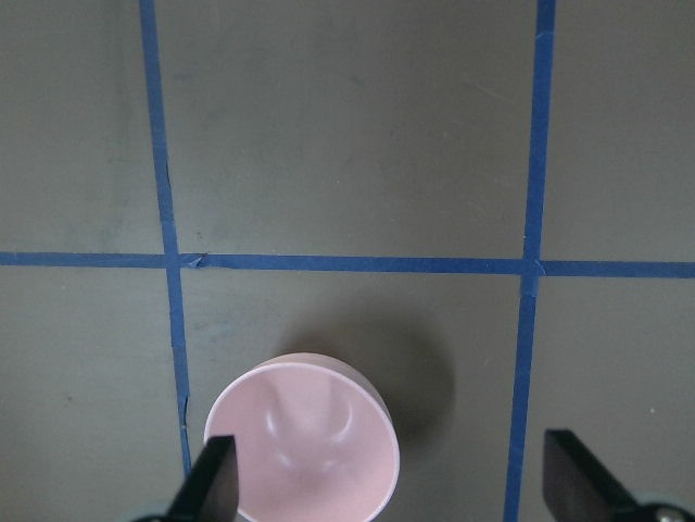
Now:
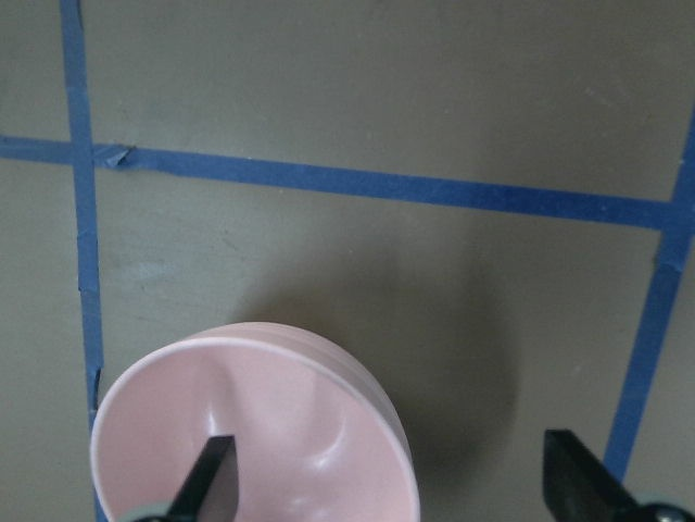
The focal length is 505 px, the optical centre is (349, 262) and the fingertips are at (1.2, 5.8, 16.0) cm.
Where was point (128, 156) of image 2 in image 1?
[202, 259]
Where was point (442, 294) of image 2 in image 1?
[401, 323]
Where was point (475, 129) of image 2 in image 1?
[409, 228]
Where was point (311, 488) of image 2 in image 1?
[334, 455]
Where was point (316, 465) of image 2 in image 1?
[337, 440]
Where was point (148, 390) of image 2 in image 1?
[233, 404]
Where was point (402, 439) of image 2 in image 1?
[387, 415]
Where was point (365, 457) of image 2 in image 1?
[366, 429]
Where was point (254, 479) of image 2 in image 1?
[298, 455]
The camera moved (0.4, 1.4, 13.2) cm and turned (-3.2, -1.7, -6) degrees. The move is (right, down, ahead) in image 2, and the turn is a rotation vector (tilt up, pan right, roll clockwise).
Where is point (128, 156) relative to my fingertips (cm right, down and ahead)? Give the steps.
Same point in image 1: (202, 259)
Lens distortion: small
Corrected for the turn = (202, 259) rotated by (3.2, 1.7, 6) degrees = (220, 216)
Shift in x = 220 - 128 = 92 px
Pixels from centre = 220 - 349 = -129 px
Depth = (focal length * move right - pixels from centre * move ahead) / shift = (505 * 0.4 - (-129) * 13.2) / 92 = (202 - (-1702.8)) / 92 = 1904.8 / 92 = 20.7 cm
Right of the camera = (x - centre x) * depth / focal length = (128 - 349) * 20.7 / 505 = -9.1 cm
Down from the camera = (y - centre y) * depth / focal length = (156 - 262) * 20.7 / 505 = -4.3 cm
From the fingertips = (right, down, depth) - fingertips = (-9.1, -4.3, 20.7) - (1.2, 5.8, 16.0) = (-10.3, -10.1, 4.7) cm
If I closed now, would that point be between the fingertips? no
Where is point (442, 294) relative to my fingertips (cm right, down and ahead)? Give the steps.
Same point in image 1: (401, 323)
Lens distortion: small
Corrected for the turn = (401, 323) rotated by (3.2, 1.7, 6) degrees = (411, 301)
Shift in x = 411 - 442 = -31 px
Pixels from centre = 411 - 349 = 62 px
Depth = (focal length * move right - pixels from centre * move ahead) / shift = (505 * 0.4 - 62 * 13.2) / (-31) = (202 - 818.4) / (-31) = -616.4 / (-31) = 19.9 cm
Right of the camera = (x - centre x) * depth / focal length = (442 - 349) * 19.9 / 505 = 3.7 cm
Down from the camera = (y - centre y) * depth / focal length = (294 - 262) * 19.9 / 505 = 1.3 cm
From the fingertips = (right, down, depth) - fingertips = (3.7, 1.3, 19.9) - (1.2, 5.8, 16.0) = (2.5, -4.5, 3.9) cm
If I closed now, would that point be between the fingertips? no
